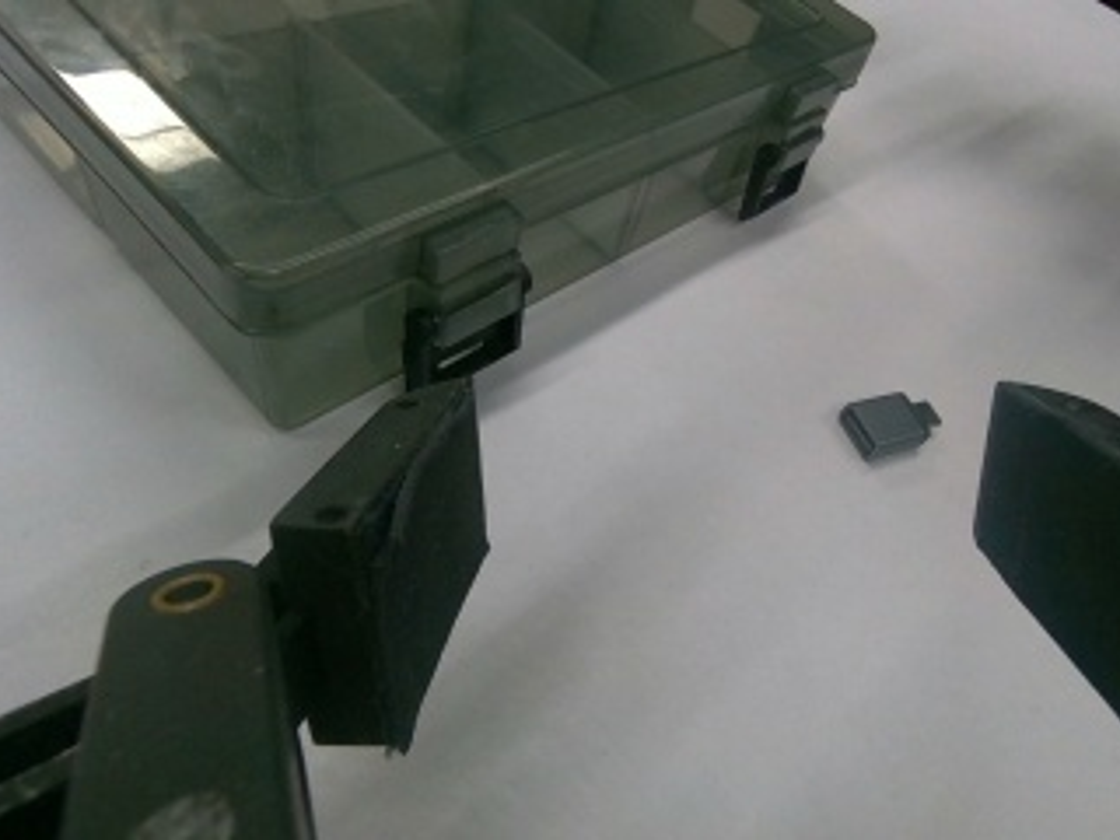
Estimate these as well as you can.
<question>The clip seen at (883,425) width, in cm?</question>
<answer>Just about 1.6 centimeters.</answer>
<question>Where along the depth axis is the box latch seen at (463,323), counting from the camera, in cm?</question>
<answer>Its depth is about 14.6 centimeters.</answer>
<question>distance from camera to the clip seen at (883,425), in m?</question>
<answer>0.188 meters or so.</answer>
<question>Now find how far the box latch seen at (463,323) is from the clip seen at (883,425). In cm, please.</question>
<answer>About 10.4 centimeters, straight-line.</answer>
